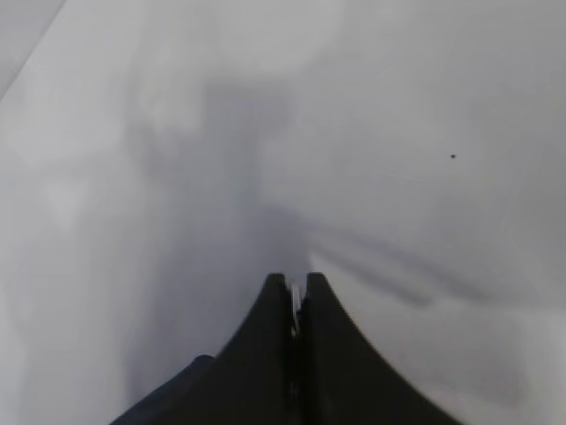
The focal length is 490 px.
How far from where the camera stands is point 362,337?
0.293ft

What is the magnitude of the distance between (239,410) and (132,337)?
0.241 m

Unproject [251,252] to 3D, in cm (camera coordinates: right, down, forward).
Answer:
(-1.5, 1.9, 23.2)

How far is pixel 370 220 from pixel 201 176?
0.102 m

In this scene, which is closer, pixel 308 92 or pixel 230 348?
pixel 230 348

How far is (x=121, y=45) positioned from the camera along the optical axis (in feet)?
0.998

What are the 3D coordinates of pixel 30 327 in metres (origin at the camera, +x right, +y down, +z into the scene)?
(-0.183, 0.084, 0.369)

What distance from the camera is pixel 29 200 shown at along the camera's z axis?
1.232ft

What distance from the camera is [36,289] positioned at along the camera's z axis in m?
0.365

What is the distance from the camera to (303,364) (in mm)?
105

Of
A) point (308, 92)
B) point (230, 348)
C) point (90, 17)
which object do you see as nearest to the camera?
point (230, 348)

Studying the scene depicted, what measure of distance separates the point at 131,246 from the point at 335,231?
0.473 ft

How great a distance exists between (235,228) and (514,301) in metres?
0.129

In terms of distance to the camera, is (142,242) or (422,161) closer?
(422,161)

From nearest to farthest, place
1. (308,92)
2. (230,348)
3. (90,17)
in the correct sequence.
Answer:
(230,348) < (308,92) < (90,17)

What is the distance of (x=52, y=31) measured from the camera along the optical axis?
1.174ft

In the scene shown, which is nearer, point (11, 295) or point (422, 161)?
point (422, 161)

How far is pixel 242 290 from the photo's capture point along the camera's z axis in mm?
234

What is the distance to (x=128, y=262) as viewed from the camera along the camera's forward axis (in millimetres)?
295

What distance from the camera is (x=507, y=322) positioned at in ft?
0.520

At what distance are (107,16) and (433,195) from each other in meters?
0.245

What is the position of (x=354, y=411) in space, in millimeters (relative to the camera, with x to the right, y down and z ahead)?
(10, 27, 67)

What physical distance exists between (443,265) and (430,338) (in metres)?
0.026
